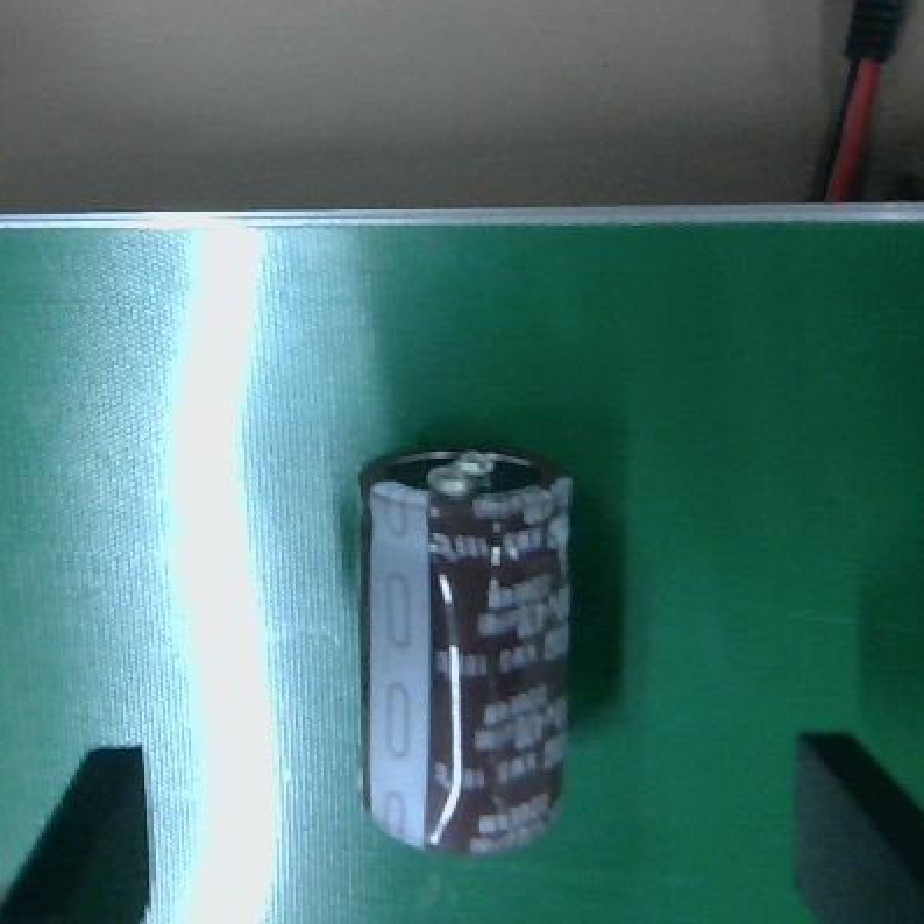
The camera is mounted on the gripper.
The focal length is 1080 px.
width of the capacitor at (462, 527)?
30 millimetres
